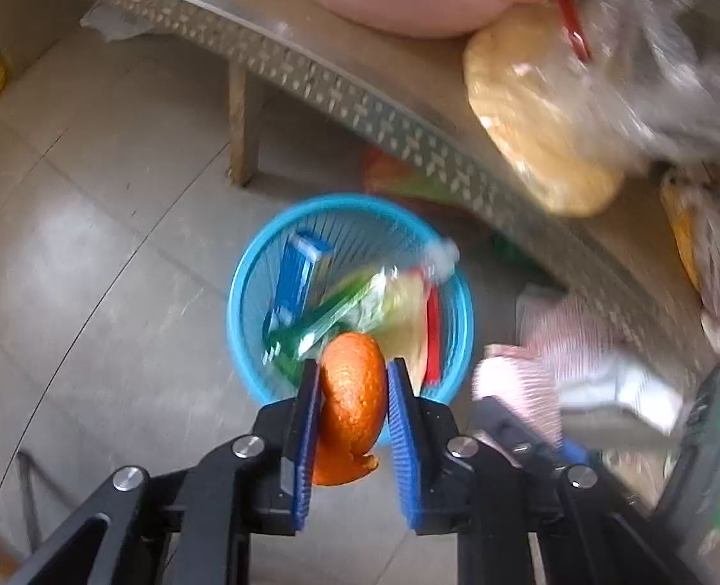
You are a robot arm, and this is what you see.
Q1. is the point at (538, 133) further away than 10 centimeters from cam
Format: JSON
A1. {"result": true}

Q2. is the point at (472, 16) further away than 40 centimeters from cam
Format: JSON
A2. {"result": false}

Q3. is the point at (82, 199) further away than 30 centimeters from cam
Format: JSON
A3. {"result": true}

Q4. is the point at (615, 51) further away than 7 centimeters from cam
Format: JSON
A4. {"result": true}

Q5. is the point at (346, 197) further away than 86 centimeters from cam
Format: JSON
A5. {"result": false}

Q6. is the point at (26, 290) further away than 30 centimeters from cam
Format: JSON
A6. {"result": true}

